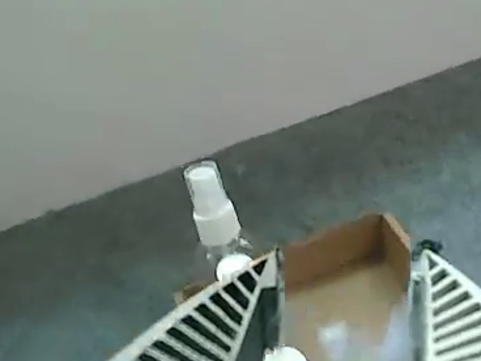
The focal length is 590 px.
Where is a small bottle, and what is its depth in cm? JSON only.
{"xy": [229, 251], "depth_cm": 31.8}
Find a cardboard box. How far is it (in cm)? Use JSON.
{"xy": [348, 274], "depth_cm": 42.4}
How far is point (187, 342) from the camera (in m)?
0.101
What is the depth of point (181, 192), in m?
0.513
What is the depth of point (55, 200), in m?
0.488
